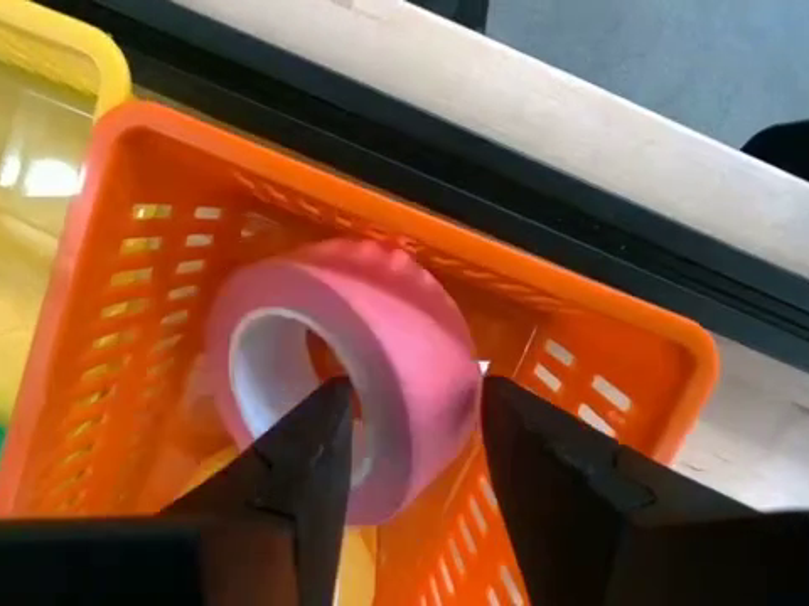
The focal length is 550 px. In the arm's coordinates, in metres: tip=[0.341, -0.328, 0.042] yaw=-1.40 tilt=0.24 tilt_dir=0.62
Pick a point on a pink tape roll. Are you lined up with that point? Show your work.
Pink tape roll: at (354, 374)
Spot straight below the gripper: (426, 396)
Gap right in the picture ~ -0.014 m
Gap up in the picture ~ 0.005 m
Picture right, in the arm's axes = (cos(yaw), sin(yaw)) = (cos(-1.40), sin(-1.40)) = (0.170, -0.985)
Picture up, in the arm's axes = (-sin(yaw), cos(yaw)) = (0.985, 0.170)
Move = gap right * picture right + gap up * picture up = -0.014 * (0.170, -0.985) + 0.005 * (0.985, 0.170) = (0.003, 0.015) m
Goal = tip + move = (0.341, -0.328) + (0.003, 0.015) = (0.344, -0.313) m
Length of the move = sqrt(0.003**2 + 0.015**2) = 0.015 m
Lined up (within 0.02 m)? 0.015 < 0.02, so yes
